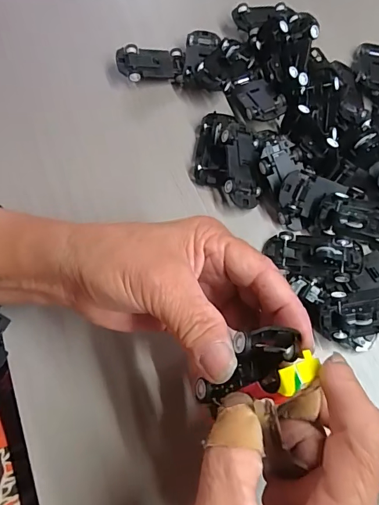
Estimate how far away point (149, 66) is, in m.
0.33
